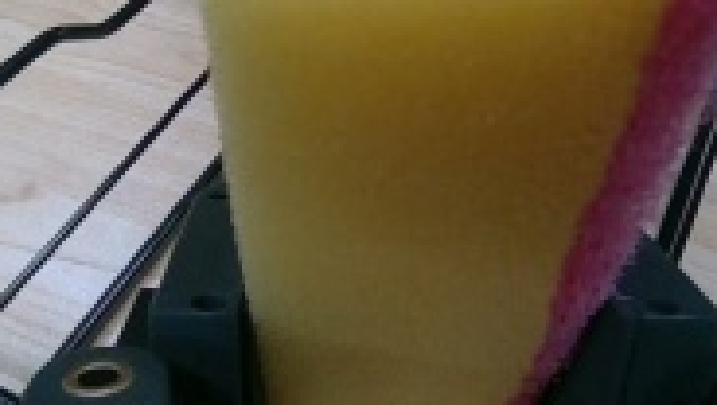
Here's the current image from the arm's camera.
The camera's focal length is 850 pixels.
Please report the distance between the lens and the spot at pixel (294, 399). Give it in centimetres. About 8.1 cm
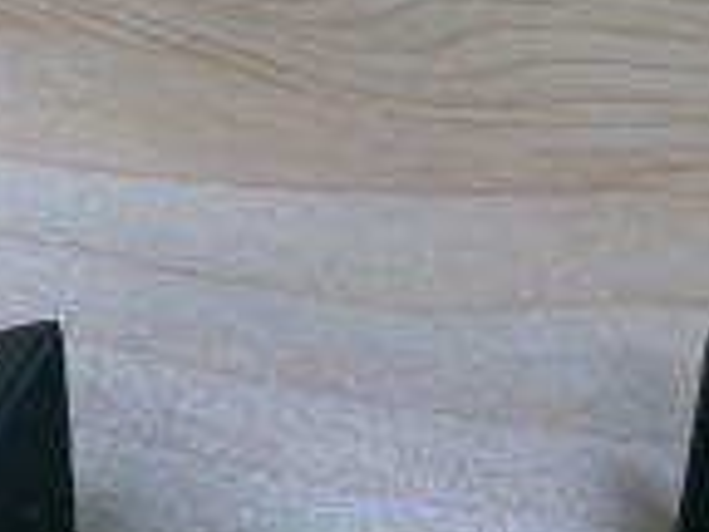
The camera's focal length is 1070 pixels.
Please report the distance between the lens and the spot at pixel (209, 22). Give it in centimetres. About 14.3 cm
